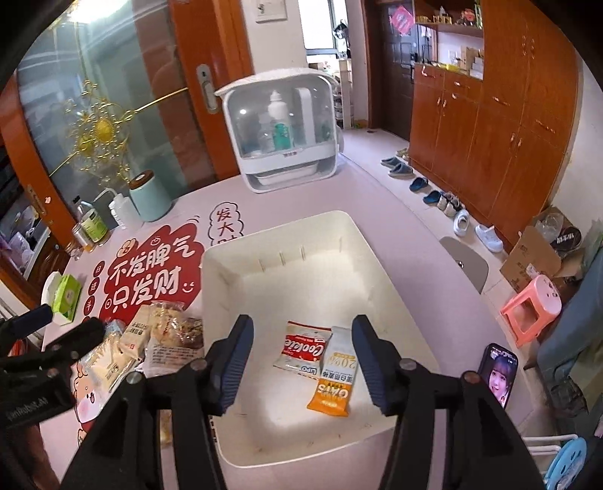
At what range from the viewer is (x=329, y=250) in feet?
1.387

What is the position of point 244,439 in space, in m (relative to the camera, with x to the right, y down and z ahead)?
(-0.071, 0.222, 0.214)

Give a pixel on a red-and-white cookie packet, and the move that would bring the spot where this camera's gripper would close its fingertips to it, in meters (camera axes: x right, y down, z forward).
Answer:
(303, 349), offset (0.001, 0.089, 0.176)

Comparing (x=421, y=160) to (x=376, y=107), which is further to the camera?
(x=376, y=107)

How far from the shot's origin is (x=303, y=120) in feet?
1.524

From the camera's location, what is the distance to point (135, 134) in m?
0.490

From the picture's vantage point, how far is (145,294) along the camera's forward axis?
420 millimetres

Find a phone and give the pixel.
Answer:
[499,373]

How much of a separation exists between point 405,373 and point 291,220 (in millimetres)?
460

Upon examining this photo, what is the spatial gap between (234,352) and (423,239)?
441 millimetres

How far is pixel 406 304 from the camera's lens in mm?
343

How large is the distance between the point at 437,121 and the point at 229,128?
5.912 ft

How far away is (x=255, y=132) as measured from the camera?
479 mm

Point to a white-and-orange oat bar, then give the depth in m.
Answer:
(335, 381), 0.267 m

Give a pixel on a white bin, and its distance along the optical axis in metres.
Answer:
[241,264], 0.393 metres

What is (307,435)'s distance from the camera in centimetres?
23.7

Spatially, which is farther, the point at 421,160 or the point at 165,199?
the point at 421,160

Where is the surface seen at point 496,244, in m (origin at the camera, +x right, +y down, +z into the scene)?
(1.363, -0.109, 1.193)

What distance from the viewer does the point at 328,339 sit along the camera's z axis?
31.4 cm

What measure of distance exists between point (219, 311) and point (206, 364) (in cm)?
26.4

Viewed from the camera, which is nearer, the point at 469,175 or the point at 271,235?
the point at 271,235
